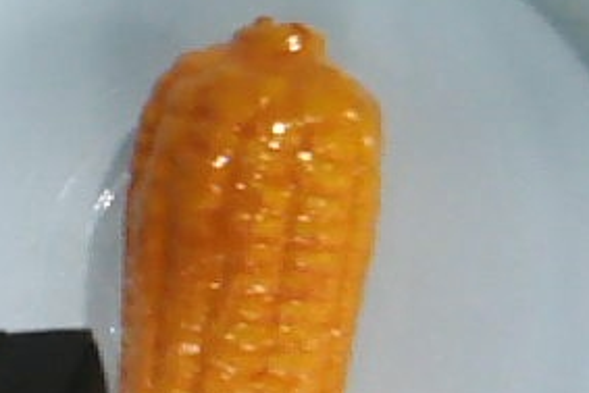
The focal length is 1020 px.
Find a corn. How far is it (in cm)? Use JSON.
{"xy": [252, 198], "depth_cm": 15.2}
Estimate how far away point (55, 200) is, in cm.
19.9
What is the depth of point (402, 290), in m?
0.20
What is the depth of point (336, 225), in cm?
15.6
